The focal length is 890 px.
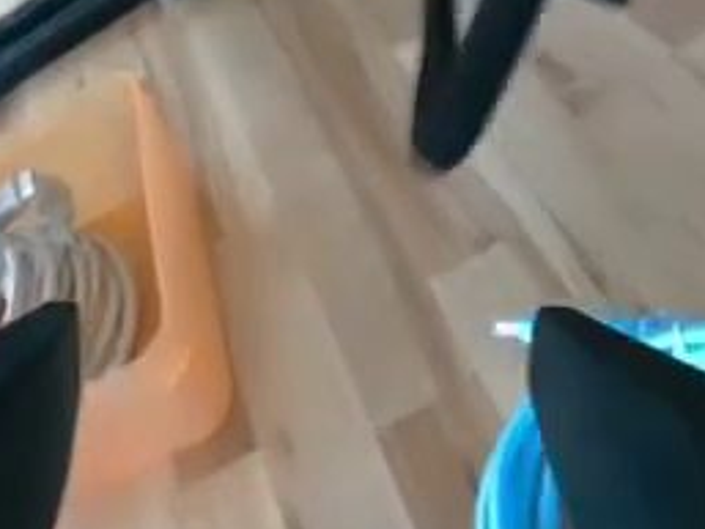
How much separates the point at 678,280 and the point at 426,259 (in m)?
0.098

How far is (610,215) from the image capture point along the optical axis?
13.95 inches

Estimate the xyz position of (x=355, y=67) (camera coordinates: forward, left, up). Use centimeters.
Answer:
(47.4, 0.0, 10.6)

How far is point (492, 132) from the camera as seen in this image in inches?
15.93

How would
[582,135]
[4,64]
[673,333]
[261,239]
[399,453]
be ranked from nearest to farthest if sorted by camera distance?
1. [673,333]
2. [399,453]
3. [582,135]
4. [261,239]
5. [4,64]

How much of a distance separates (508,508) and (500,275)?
0.339 feet

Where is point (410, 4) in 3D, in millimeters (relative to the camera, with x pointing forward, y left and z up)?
(487, -30, 143)

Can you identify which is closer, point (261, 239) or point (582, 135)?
point (582, 135)

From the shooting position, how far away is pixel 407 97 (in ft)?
1.450

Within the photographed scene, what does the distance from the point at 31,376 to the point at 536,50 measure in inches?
14.85

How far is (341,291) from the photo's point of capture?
38.6 cm

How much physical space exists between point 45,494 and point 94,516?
0.981 feet

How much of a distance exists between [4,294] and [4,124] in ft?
0.875

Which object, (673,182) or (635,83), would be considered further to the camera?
(635,83)

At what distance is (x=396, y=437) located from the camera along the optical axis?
0.335m

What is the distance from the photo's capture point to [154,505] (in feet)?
1.177

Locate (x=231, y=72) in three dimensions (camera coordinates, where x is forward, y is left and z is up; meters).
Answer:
(0.520, 0.073, 0.115)

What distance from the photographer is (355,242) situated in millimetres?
400

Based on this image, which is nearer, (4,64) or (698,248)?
(698,248)

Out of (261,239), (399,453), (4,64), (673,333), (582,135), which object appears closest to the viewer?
(673,333)

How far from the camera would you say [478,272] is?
0.363 meters

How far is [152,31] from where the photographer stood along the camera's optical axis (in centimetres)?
59.1

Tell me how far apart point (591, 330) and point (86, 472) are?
0.299 m
